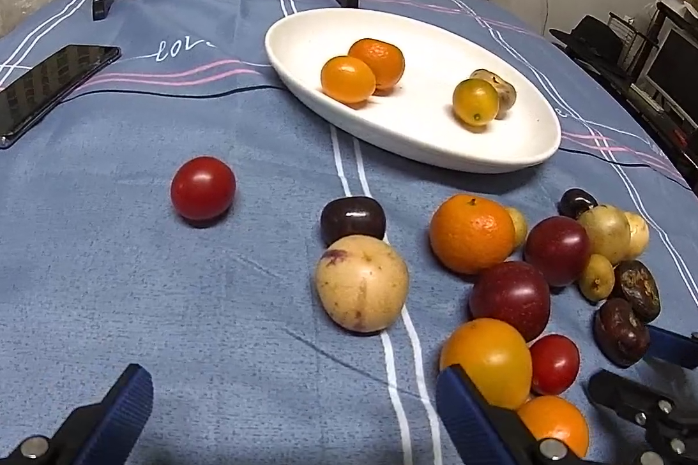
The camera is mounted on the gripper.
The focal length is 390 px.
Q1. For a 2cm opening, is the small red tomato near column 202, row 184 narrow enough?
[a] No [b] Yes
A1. [a] No

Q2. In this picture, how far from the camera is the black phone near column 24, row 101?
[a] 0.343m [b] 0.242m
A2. [b] 0.242m

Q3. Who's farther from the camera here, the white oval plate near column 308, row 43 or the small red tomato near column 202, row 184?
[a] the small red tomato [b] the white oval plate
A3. [b] the white oval plate

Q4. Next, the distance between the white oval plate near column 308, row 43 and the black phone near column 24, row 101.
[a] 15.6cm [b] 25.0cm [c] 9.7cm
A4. [b] 25.0cm

